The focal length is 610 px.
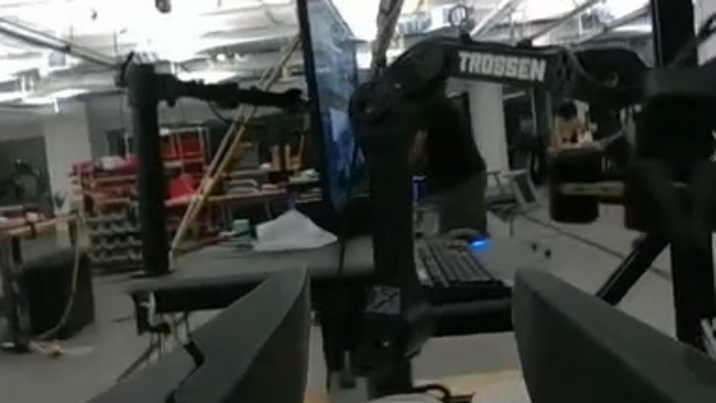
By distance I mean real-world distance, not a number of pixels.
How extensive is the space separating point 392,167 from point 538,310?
0.578 metres

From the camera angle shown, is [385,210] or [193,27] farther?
[193,27]

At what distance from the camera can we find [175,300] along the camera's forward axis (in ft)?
3.710

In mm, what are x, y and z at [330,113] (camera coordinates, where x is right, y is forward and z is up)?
(-48, 1065, 155)

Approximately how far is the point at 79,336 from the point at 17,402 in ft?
4.101

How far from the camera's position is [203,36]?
5499 mm

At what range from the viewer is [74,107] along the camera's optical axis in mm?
5552

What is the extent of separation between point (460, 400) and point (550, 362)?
77.3cm

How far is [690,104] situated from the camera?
1.487ft

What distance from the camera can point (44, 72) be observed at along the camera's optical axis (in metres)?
5.451

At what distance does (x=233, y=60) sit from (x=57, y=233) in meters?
2.153

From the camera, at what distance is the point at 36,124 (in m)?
5.405

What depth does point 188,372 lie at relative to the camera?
0.067 m

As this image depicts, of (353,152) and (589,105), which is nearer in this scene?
(589,105)

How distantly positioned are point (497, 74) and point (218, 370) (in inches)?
22.63

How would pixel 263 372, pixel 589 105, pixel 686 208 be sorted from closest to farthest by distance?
pixel 263 372 < pixel 686 208 < pixel 589 105

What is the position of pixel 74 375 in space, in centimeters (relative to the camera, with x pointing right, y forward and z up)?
(-180.5, 387.1, -110.6)

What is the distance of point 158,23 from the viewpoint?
5424 mm

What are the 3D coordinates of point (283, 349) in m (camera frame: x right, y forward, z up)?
(-0.010, 0.083, -0.020)

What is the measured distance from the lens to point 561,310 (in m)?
0.087

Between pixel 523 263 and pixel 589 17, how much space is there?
470.8cm

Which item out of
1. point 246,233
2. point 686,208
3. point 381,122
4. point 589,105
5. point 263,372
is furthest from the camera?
point 246,233

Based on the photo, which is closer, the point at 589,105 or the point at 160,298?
the point at 589,105
